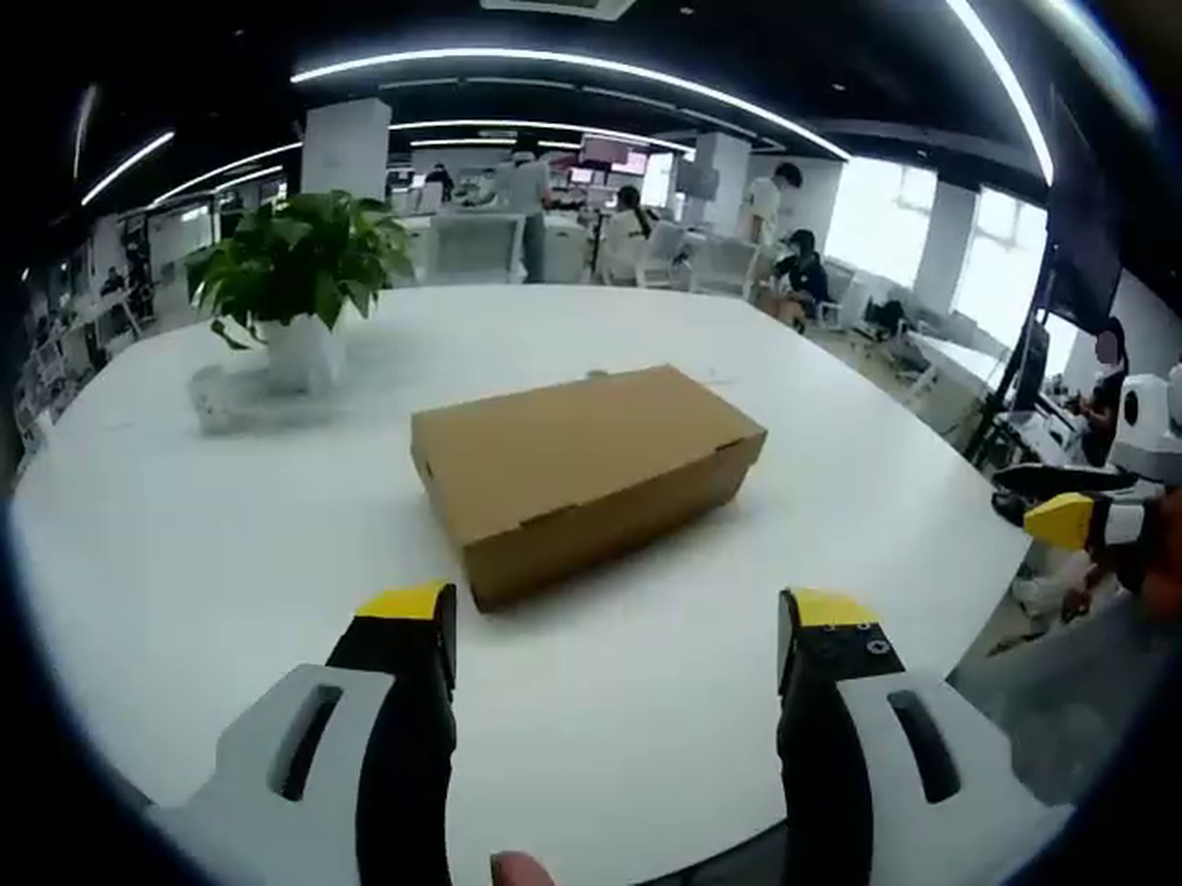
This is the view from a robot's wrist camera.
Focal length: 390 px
Along the image's vertical axis, the brown cardboard shoe box at pixel (547, 480) is displaced from the leafy green plant in this direction: down.
The leafy green plant lies, in relation to the cardboard lid, on the left side of it in the image.
Toward the cardboard lid, the leafy green plant must move in the image in this vertical direction: down.
compared to the leafy green plant, the brown cardboard shoe box at pixel (547, 480) is more to the right in this shot.
